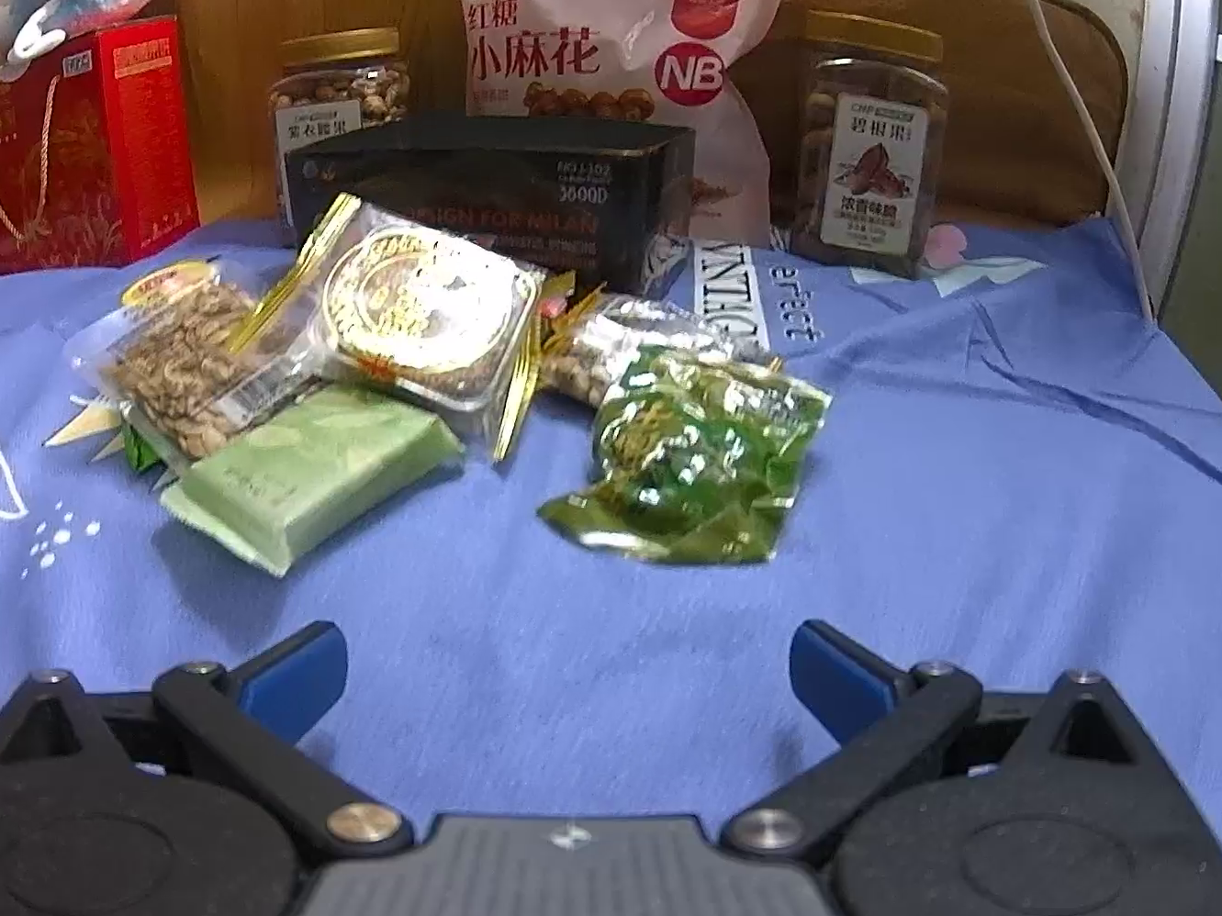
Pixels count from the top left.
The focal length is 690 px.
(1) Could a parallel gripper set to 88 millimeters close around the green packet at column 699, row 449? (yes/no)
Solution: Yes.
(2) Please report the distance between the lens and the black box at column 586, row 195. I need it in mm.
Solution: 281 millimeters.
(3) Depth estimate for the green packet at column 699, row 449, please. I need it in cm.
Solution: 21.2 centimeters.
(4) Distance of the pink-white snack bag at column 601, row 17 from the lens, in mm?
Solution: 366 millimeters.
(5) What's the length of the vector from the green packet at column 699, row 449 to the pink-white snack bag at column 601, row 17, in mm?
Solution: 315 millimeters.
